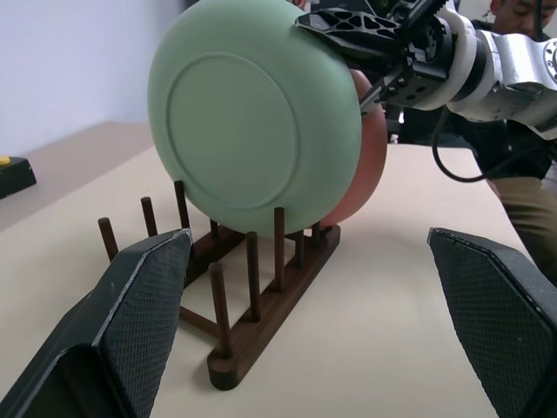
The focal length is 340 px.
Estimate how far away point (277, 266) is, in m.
0.286
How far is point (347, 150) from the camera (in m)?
0.240
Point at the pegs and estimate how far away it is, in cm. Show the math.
Location: (280, 236)
Opposite edges: (279, 207), (279, 292)
Size in pixels = 292 - 207 = 85 px
Actual size: about 7.4 cm
Depth = focal length * actual size / size in pixels = 340 * 7.4 / 85 = 29.6 cm
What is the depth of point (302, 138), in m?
0.238
